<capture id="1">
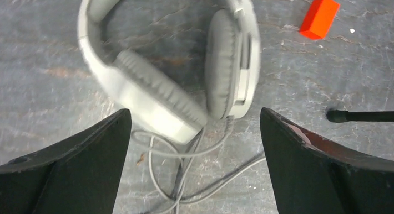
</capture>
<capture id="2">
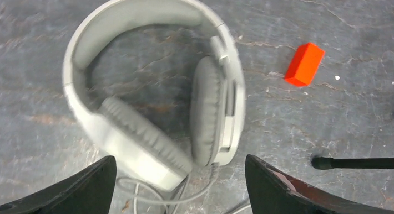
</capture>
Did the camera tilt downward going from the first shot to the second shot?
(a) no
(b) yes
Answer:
(a)
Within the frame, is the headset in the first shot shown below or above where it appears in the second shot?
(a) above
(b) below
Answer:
(a)
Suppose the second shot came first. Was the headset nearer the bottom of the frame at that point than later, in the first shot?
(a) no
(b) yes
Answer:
(b)
